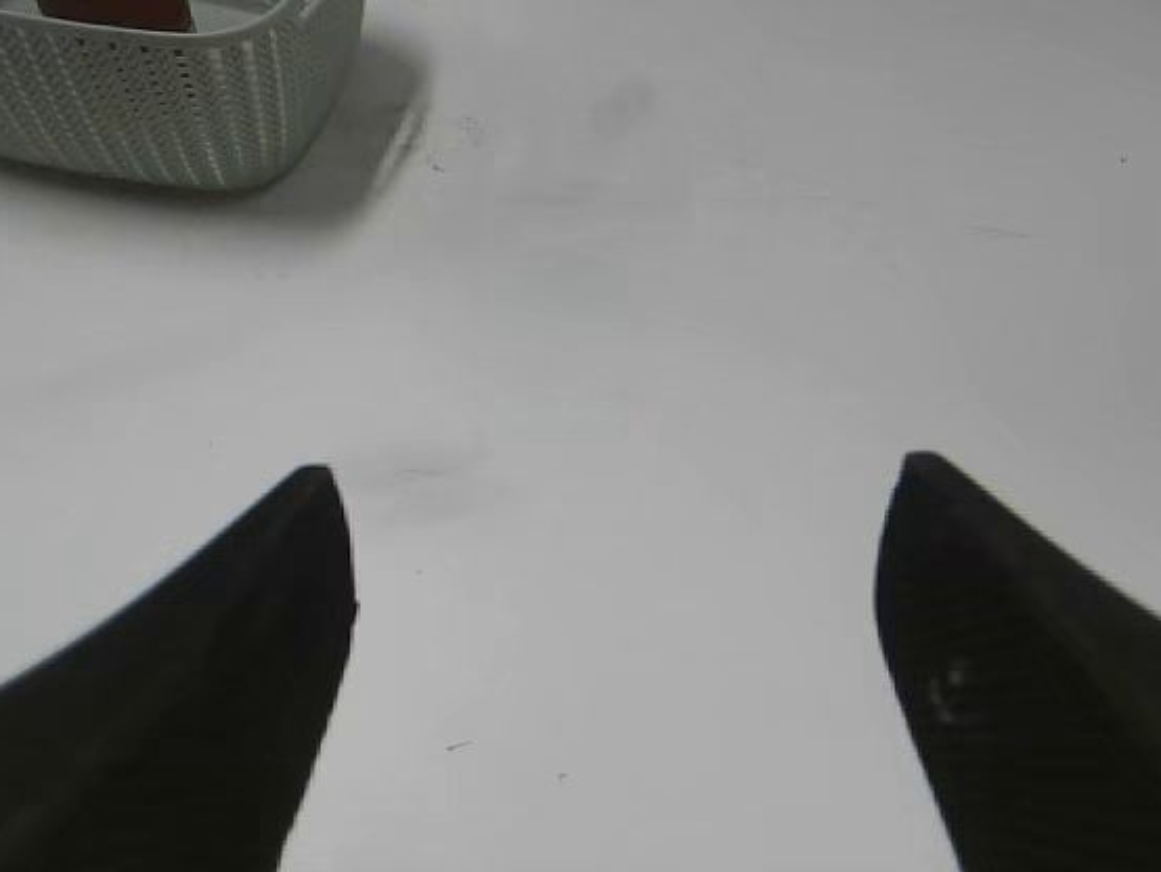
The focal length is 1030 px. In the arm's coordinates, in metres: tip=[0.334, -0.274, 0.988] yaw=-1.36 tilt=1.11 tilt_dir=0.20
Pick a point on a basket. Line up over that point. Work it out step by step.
Basket: pixel (216, 107)
Spot straight below the gripper: below the picture
Error right in the picture ≈ -0.143 m
Error up in the picture ≈ 0.250 m
Picture right, in the arm's axes = (cos(yaw), sin(yaw)) = (cos(-1.36), sin(-1.36)) = (0.209, -0.978)
Picture up, in the arm's axes = (-sin(yaw), cos(yaw)) = (0.978, 0.209)
Move = error right * picture right + error up * picture up = -0.143 * (0.209, -0.978) + 0.250 * (0.978, 0.209) = (0.215, 0.192) m
Goal = tip + move = (0.334, -0.274) + (0.215, 0.192) = (0.549, -0.082) m
Length of the move = sqrt(0.215^2 + 0.192^2) = 0.288 m
Already lined up (within 0.02 m)? 0.288 >= 0.02, so no
